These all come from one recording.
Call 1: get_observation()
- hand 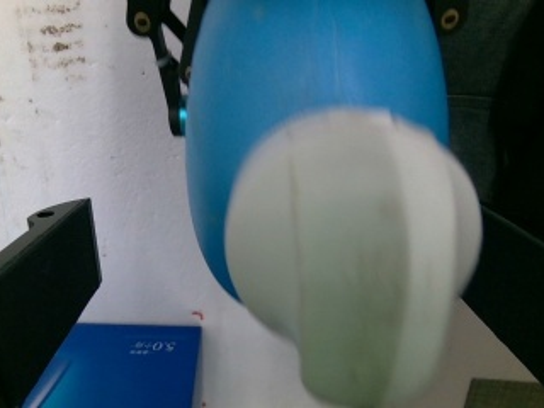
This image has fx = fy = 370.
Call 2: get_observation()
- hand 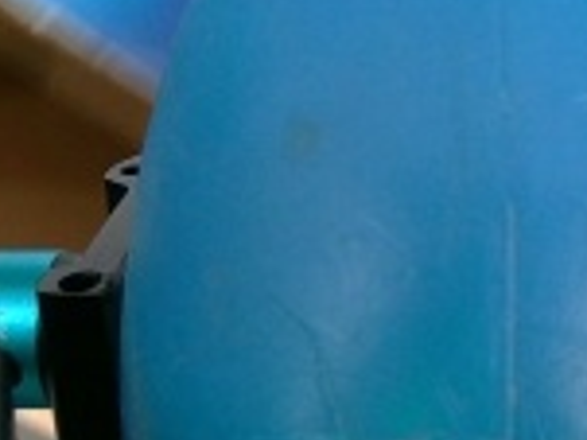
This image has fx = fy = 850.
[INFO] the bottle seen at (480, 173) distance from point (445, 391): 17 millimetres
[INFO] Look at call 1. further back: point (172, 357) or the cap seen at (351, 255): point (172, 357)
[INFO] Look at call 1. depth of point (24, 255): 64 millimetres
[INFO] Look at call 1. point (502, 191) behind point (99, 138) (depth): 93 millimetres
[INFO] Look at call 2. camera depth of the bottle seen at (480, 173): 66 millimetres
